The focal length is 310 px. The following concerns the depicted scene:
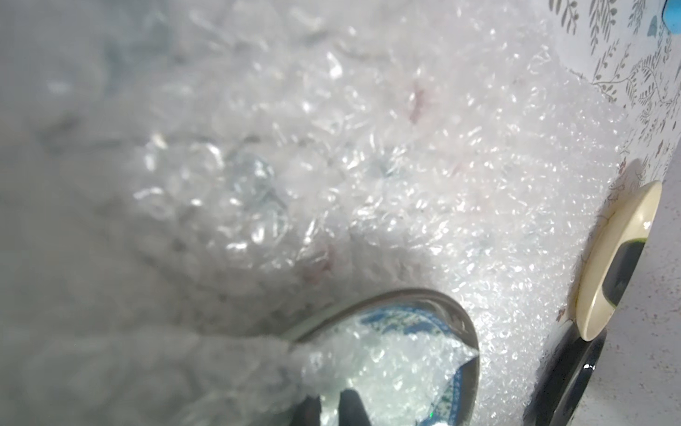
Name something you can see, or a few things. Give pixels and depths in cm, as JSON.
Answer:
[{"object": "cream plate", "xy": [610, 263], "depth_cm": 26.9}]

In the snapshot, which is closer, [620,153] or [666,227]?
[620,153]

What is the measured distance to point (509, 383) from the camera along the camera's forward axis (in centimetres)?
21.7

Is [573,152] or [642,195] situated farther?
[642,195]

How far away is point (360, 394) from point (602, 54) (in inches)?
7.23

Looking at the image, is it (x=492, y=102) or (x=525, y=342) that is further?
(x=525, y=342)

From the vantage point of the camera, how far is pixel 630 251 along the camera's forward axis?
0.305 m

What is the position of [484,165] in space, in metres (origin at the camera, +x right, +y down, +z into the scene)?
(0.051, -0.015, 0.112)

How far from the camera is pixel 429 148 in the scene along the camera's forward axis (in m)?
0.090

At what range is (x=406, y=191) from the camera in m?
0.091

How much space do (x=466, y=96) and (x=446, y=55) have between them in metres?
0.015

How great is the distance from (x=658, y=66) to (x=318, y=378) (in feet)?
0.959

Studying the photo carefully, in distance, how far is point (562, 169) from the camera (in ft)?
0.539

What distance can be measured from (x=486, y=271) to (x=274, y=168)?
11.5cm

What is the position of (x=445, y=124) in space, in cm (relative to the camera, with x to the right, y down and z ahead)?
(3.1, -2.4, 9.2)

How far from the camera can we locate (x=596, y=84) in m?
0.162

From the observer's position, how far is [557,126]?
14.6cm

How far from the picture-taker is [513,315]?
0.183 m
